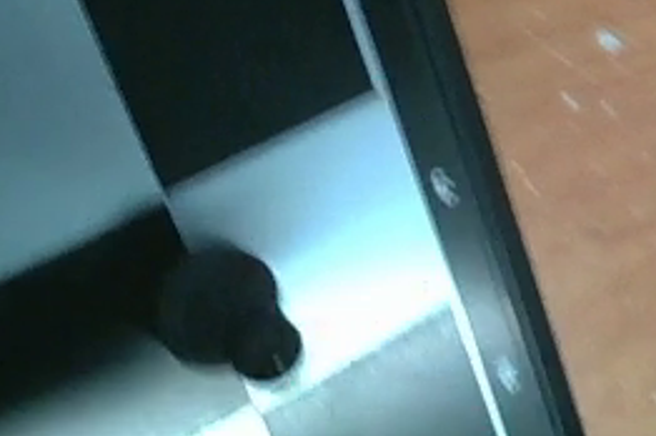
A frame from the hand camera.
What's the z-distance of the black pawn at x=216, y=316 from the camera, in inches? ~4.7 in
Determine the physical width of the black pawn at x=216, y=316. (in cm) ~1.4 cm
